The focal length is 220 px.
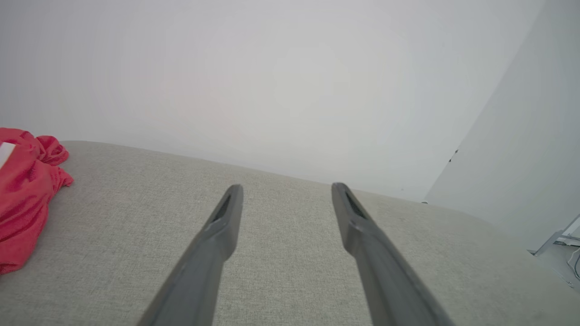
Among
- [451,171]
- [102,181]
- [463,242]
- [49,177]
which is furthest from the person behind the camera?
[451,171]

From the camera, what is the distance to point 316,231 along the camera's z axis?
1.080ft

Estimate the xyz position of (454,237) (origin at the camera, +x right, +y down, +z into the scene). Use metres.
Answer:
(0.319, 0.155, 0.422)

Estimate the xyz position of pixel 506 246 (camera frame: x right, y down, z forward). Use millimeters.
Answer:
(458, 190, 448)

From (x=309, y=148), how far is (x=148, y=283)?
48.0cm

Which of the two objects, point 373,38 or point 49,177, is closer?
point 49,177

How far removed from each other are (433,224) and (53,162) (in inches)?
26.24

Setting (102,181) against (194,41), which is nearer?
(102,181)

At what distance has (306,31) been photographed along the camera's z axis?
1.628 ft

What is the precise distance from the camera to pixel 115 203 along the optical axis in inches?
11.19

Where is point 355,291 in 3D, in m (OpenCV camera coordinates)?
(0.077, 0.156, 0.257)

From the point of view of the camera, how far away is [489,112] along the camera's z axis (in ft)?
2.31

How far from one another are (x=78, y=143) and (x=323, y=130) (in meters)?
0.53

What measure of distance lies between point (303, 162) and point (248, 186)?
0.28 meters

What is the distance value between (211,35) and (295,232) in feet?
1.41

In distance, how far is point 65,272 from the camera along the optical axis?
195 mm

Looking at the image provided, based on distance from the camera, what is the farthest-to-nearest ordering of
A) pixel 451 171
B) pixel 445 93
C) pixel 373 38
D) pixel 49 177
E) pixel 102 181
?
1. pixel 451 171
2. pixel 445 93
3. pixel 373 38
4. pixel 102 181
5. pixel 49 177

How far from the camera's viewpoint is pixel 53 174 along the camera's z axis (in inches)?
10.85

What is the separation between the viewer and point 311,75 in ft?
1.77

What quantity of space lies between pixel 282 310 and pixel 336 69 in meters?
0.50

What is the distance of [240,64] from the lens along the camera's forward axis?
501mm

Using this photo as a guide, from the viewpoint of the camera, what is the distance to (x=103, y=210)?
0.881 ft
